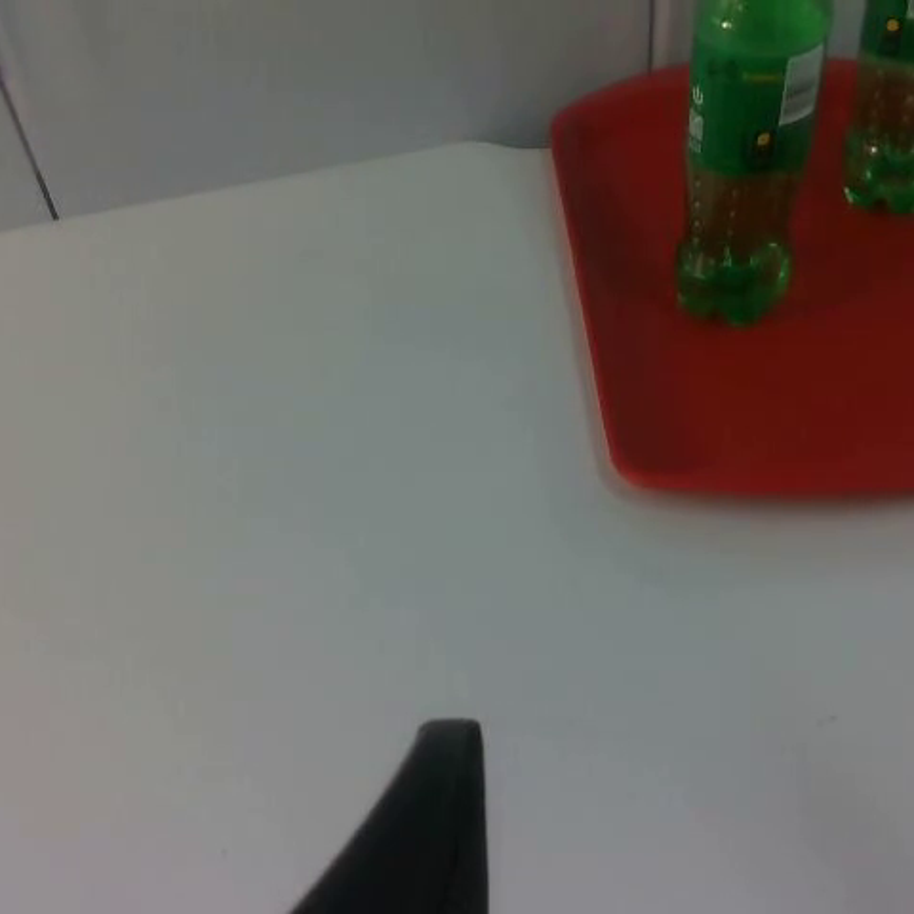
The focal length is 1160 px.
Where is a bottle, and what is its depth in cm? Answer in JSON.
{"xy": [758, 48], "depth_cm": 51.4}
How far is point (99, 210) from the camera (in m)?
0.737
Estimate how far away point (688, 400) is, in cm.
59.1
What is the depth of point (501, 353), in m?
0.629
